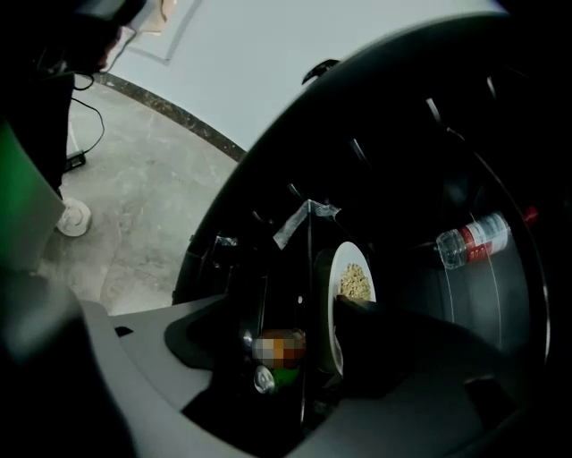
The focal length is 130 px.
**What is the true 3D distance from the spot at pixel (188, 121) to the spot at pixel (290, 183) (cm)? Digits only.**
72.6

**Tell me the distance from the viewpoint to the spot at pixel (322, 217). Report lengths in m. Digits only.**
0.149

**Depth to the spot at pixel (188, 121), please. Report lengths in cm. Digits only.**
44.6

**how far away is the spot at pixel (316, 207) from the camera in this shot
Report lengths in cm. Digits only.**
13.9

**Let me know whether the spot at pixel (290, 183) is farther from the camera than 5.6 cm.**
Yes

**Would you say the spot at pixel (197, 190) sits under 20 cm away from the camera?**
No

